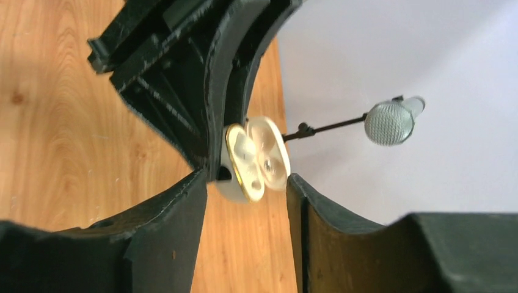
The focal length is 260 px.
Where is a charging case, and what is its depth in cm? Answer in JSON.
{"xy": [256, 168], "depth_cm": 17.7}
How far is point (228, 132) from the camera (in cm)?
16.4
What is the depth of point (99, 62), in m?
0.13
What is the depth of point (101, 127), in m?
0.41
